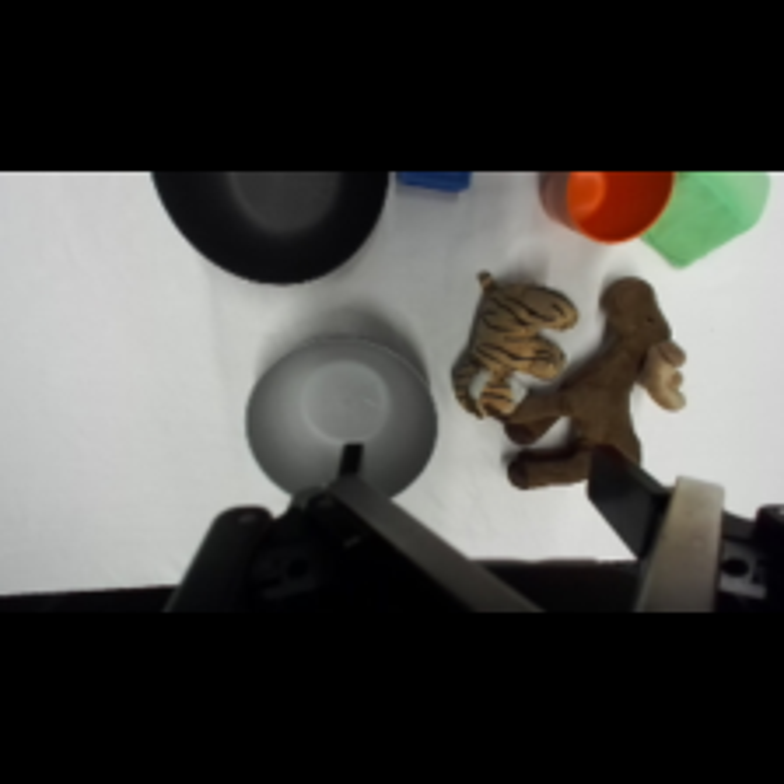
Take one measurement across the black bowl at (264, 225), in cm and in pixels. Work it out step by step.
Real size: about 15.0 cm
Edges: (180, 227), (372, 227)
Apparent size = 372 - 180 = 192 px
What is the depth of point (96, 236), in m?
0.381
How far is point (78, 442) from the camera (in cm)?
45.4
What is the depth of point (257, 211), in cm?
37.7
